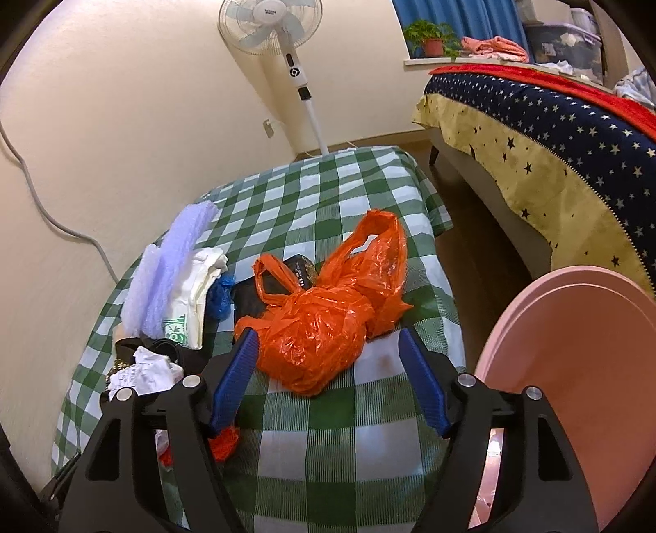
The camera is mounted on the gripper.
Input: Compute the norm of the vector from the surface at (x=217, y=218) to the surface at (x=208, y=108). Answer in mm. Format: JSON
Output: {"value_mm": 521}
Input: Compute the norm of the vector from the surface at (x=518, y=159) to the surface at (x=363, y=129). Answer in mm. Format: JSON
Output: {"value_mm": 1125}
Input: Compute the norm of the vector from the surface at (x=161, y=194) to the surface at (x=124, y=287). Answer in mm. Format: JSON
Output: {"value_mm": 246}
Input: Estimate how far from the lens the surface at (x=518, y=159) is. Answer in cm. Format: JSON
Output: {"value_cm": 29.6}
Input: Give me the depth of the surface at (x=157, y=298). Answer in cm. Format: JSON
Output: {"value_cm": 18.7}
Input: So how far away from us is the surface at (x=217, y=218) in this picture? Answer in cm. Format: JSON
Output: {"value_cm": 39.1}
